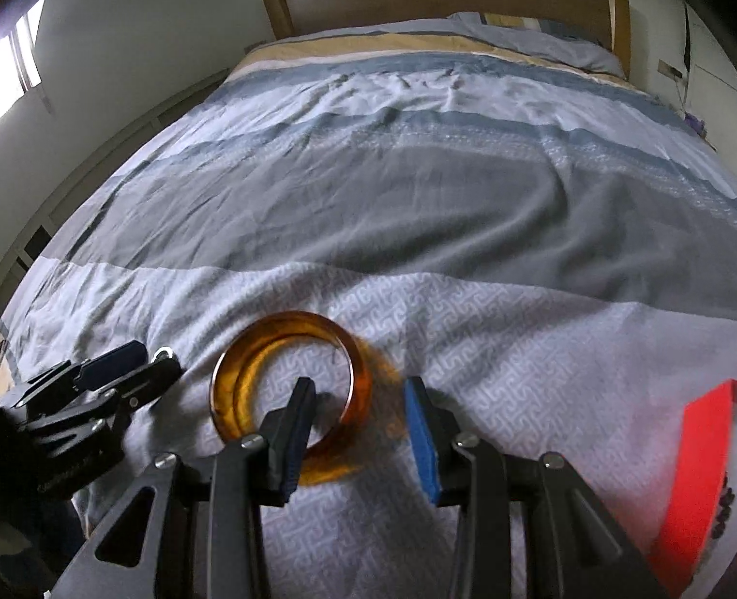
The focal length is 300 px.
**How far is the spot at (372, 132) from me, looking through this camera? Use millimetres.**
270 mm

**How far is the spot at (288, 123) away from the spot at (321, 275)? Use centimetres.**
30.6 cm

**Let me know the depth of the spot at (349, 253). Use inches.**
6.4 in

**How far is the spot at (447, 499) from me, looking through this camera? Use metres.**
0.062 m

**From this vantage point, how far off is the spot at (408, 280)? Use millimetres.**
146 mm

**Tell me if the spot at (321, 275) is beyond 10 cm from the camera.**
yes

